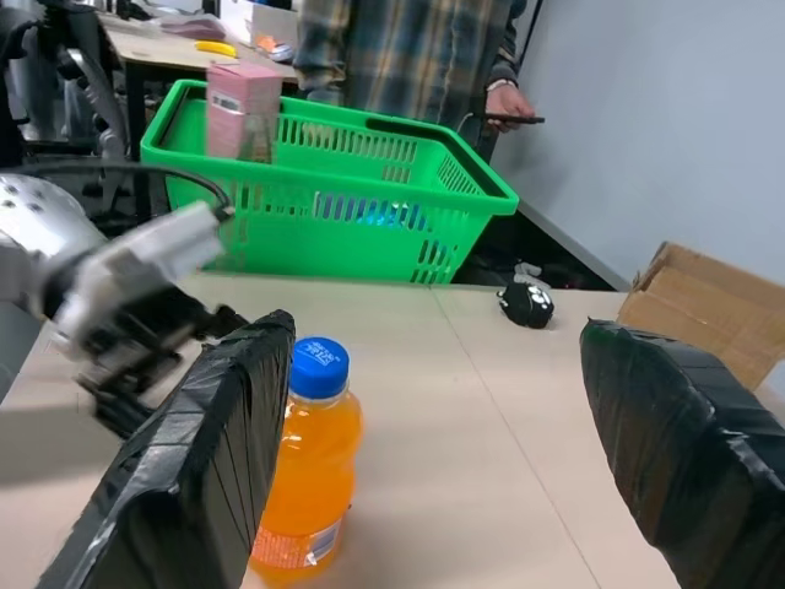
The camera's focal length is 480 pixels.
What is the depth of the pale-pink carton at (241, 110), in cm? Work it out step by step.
Actual size ≈ 7.5 cm
Endpoints: (206, 107), (277, 113)
Size in the image = √((277 - 206)² + (113 - 107)²) = 71 px
Depth = focal length · actual size / size in the image = 480 · 7.5 / 71 = 50.7 cm
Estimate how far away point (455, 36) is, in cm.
94.5
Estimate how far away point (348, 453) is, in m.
0.23
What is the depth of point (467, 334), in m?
0.53
